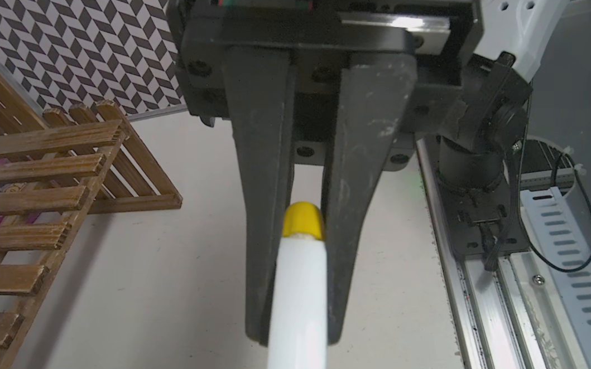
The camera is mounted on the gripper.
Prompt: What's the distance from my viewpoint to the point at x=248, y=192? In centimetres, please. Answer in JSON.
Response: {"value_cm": 10.1}

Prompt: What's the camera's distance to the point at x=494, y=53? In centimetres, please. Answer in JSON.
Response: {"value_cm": 31.9}

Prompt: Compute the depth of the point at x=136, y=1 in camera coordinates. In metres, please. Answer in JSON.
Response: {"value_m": 0.606}

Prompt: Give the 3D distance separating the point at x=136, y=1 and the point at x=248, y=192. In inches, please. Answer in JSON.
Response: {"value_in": 25.1}

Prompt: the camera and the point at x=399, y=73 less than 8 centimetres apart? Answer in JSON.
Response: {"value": false}

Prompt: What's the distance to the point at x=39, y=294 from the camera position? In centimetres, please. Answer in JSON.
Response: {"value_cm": 27.1}

